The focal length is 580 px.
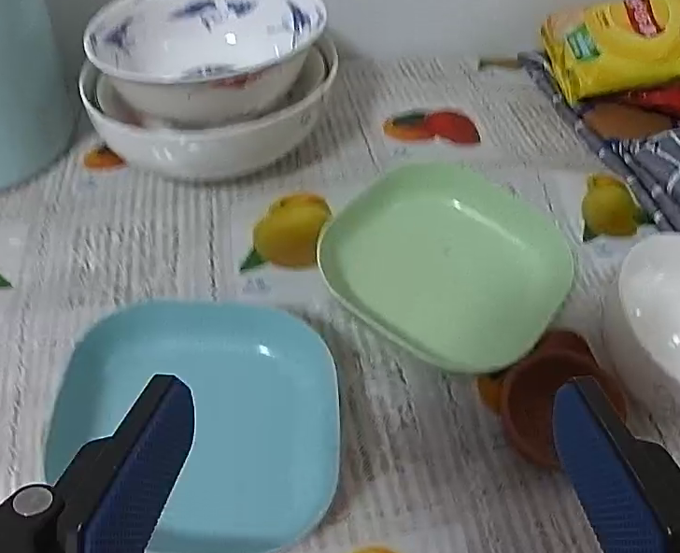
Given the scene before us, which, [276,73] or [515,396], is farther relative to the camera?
[276,73]

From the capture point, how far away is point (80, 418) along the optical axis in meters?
0.266

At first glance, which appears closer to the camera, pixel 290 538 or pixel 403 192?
pixel 290 538

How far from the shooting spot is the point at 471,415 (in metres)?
0.302

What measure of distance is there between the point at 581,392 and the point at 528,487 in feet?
0.666

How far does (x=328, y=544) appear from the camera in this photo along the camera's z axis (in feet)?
0.841

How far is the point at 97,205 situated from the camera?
38.6 centimetres

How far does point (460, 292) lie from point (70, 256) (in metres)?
0.257

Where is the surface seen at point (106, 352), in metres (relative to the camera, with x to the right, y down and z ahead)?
(-0.127, 0.043, 0.294)

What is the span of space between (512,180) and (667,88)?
22.0cm

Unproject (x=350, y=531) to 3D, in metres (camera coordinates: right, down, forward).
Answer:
(0.004, 0.124, 0.261)

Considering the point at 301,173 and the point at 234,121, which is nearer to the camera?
the point at 234,121

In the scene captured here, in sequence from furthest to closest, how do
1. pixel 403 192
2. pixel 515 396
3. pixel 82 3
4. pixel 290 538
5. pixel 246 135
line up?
pixel 82 3 > pixel 403 192 > pixel 246 135 > pixel 515 396 > pixel 290 538

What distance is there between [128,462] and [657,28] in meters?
0.547

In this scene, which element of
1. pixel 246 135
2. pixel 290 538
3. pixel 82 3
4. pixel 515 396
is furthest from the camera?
pixel 82 3

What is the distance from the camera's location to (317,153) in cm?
43.4

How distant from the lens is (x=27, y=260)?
0.351 meters

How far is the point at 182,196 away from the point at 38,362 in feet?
0.517

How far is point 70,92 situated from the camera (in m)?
0.469

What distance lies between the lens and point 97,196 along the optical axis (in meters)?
0.392

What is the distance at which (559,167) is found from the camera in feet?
1.445

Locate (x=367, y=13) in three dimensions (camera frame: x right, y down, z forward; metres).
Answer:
(0.024, -0.251, 0.509)

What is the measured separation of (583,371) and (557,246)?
3.54 inches
